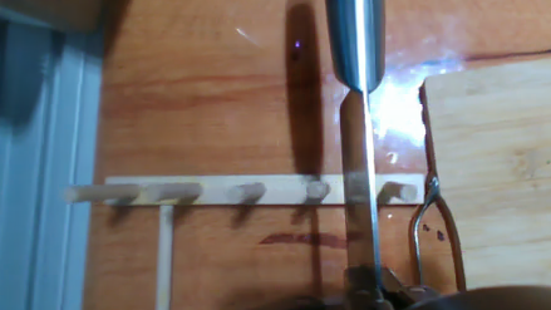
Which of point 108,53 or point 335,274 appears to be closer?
point 335,274

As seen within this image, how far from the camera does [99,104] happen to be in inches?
16.11

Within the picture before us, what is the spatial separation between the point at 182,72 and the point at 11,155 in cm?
14.1

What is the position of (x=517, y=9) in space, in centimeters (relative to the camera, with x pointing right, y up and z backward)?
(16.2, 9.7, -38.1)

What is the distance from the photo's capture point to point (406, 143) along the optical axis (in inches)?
15.01

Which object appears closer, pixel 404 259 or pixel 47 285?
pixel 404 259

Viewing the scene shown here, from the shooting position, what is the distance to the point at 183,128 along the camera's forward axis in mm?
400

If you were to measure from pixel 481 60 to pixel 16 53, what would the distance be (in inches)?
13.06

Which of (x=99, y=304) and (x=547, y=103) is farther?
(x=99, y=304)

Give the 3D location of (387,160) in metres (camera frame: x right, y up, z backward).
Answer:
(0.075, -0.003, -0.382)

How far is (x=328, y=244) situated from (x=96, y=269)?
0.164 m

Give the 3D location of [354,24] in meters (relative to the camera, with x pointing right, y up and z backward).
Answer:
(0.027, 0.045, -0.194)

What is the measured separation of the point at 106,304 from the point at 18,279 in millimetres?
69

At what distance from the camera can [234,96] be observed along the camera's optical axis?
398 millimetres

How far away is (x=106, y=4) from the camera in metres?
0.413

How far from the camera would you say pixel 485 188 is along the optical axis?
35.9cm

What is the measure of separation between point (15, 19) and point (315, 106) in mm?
212

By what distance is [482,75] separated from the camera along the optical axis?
0.365 m

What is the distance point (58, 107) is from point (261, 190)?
0.542ft

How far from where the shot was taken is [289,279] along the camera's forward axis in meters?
0.383

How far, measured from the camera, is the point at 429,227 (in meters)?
0.375
